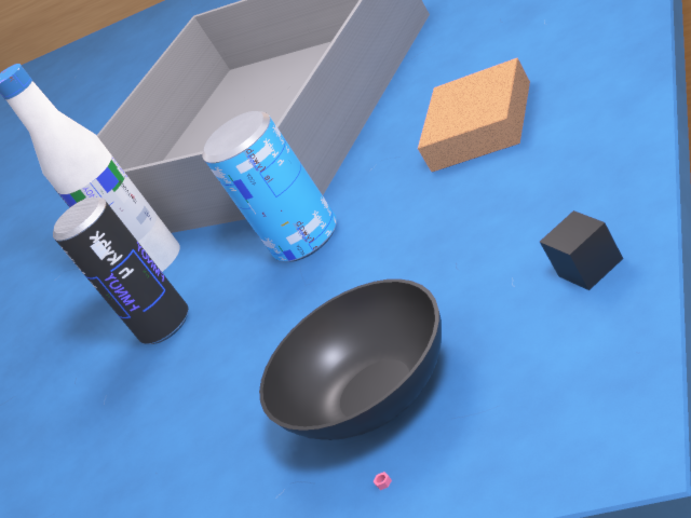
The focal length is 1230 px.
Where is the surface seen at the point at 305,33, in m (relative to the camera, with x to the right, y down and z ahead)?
(-0.046, -0.258, 1.406)

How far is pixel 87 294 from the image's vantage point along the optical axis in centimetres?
123.0

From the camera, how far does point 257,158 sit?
100.9cm

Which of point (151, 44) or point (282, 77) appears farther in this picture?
point (151, 44)

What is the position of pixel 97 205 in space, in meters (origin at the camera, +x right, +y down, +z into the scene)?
(-0.206, -0.044, 1.025)

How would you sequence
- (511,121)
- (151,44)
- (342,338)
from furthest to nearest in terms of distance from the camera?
(151,44), (511,121), (342,338)

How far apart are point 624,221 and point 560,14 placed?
36.0 centimetres

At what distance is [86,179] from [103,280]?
0.419 ft

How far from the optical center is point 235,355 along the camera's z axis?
1.00 meters

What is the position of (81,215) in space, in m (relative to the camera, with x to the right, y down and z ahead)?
(-0.219, -0.036, 1.027)

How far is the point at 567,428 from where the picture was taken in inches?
29.41

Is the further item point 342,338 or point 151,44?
point 151,44

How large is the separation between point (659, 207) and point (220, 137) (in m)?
0.38

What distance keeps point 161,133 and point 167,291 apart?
1.190ft

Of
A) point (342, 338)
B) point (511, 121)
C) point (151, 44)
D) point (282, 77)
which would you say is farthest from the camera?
point (151, 44)

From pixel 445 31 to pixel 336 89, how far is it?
6.56 inches

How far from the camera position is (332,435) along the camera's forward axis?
0.81 meters

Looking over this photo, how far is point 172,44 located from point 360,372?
2.149 ft

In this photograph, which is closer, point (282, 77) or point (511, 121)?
point (511, 121)

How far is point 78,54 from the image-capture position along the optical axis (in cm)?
187.4

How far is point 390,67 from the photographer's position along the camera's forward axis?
1.25 meters

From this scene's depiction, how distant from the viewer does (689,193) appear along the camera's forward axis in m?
0.90

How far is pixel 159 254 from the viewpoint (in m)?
1.18
